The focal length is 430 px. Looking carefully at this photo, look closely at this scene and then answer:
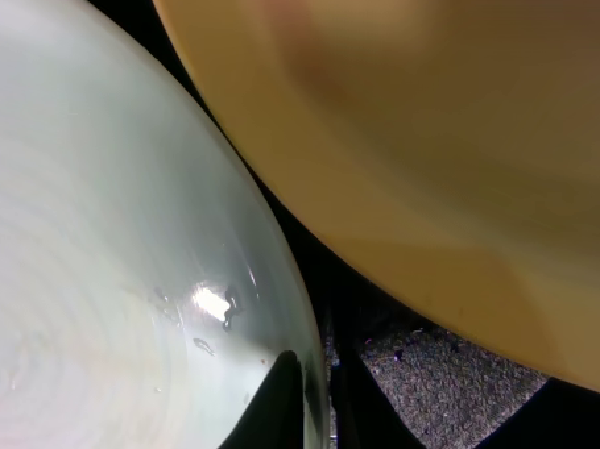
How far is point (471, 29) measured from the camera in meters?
0.075

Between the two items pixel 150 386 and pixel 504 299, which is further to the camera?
pixel 150 386

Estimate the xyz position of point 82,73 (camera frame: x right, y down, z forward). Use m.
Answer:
(-0.046, -0.032, 0.091)

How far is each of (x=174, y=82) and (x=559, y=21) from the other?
72 millimetres

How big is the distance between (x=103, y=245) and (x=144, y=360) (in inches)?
1.20

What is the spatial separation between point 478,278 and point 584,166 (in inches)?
1.13

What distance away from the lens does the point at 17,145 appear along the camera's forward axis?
9.7 centimetres

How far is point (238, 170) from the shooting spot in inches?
3.51

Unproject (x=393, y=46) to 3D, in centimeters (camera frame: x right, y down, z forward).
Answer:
(1.7, -3.2, 7.7)

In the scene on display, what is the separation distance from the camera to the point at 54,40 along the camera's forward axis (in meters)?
0.089

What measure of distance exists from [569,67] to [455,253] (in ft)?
0.124

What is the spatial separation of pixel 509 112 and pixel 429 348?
50mm

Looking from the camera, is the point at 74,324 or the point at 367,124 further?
the point at 74,324

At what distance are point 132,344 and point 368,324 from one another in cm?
5.9

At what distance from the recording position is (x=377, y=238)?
75 millimetres

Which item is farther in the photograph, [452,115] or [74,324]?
[74,324]

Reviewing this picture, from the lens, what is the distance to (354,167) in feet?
0.257

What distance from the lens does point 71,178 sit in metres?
0.097

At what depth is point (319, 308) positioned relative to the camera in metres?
0.093

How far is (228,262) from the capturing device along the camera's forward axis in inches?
3.80

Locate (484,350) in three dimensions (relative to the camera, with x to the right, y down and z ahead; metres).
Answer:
(0.039, 0.027, 0.090)
